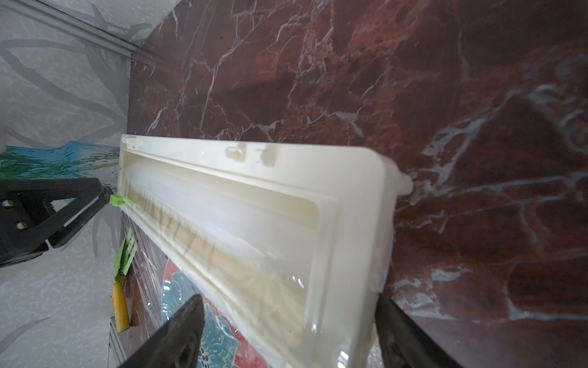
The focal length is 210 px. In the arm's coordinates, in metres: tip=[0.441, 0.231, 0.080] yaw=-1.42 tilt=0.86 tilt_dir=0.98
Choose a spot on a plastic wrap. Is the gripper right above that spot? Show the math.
Plastic wrap: pixel (149, 281)
Spot straight below the gripper: (352, 267)
Offset right in the image ≈ -0.422 m
Offset up in the image ≈ -0.106 m
Image right, in the arm's axes = (cos(yaw), sin(yaw)) = (cos(-1.42), sin(-1.42)) = (0.150, -0.989)
Image up, in the arm's axes = (-sin(yaw), cos(yaw)) = (0.989, 0.150)
Move = offset right * image right + offset up * image up = -0.422 * (0.150, -0.989) + (-0.106) * (0.989, 0.150) = (-0.168, 0.401) m
New position = tip + move = (0.441, 0.231) + (-0.168, 0.401) = (0.273, 0.632) m
Length of the move = sqrt((-0.168)^2 + 0.401^2) = 0.435 m
Lined up (within 0.02 m)? 0.435 >= 0.02, so no
